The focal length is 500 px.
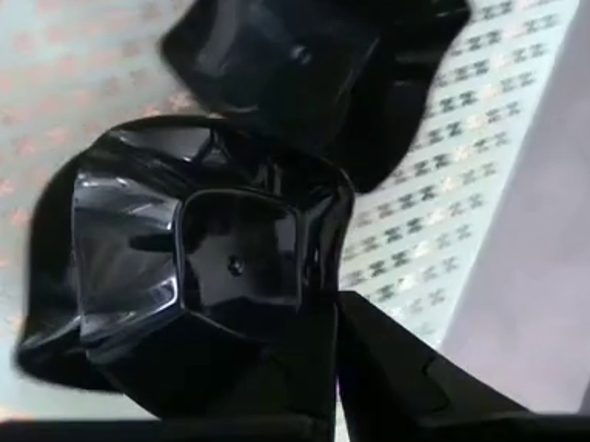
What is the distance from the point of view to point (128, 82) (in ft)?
0.589

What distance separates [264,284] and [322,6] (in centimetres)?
9.7

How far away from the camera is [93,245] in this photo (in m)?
0.132

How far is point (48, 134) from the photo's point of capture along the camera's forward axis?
6.77 inches

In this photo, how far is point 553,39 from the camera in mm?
239

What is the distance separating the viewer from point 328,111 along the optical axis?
162 mm

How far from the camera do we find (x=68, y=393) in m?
0.176

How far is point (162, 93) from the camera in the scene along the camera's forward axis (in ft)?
0.602

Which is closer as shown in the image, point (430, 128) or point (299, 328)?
point (299, 328)

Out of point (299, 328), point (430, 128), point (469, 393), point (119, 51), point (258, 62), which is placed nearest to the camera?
point (469, 393)

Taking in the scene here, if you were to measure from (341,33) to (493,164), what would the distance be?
108mm

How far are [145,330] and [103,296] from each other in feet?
0.049

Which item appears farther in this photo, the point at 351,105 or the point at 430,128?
the point at 430,128

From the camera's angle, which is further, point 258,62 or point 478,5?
point 478,5

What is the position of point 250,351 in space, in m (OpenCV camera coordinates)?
(-0.011, 0.031, 0.118)

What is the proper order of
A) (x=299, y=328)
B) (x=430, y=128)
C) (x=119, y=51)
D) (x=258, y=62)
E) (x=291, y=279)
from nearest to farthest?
(x=299, y=328), (x=291, y=279), (x=258, y=62), (x=119, y=51), (x=430, y=128)

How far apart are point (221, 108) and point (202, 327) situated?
0.224 ft

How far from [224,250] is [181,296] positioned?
0.64 inches

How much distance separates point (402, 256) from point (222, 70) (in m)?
0.113

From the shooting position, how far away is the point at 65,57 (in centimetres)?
17.3

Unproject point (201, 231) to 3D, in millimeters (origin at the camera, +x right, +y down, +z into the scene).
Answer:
(-23, 3, 123)

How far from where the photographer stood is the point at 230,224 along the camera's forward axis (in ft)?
0.396

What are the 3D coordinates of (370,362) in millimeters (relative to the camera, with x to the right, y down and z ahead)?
(11, 21, 74)
